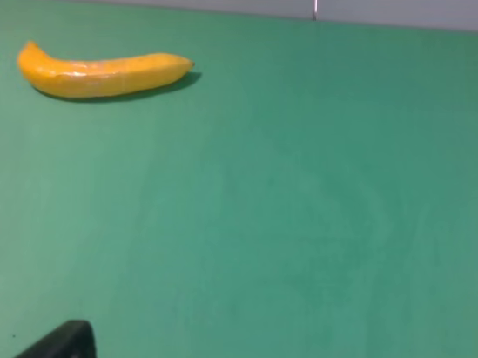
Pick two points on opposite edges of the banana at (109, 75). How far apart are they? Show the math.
Physical size ~ 16.2 cm
Endpoints: (19, 67), (176, 81)
Apparent size = sqrt((176 - 19)**2 + (81 - 67)**2) = 158 px
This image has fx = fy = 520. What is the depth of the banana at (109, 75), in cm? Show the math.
Depth = focal length * physical size / apparent size = 520 * 16.2 / 158 = 53.3 cm
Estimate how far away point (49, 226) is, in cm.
45.0
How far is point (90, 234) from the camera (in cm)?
44.3
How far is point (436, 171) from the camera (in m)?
0.486
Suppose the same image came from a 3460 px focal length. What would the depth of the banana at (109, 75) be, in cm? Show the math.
Depth = focal length * physical size / apparent size = 3460 * 16.2 / 158 = 354.8 cm
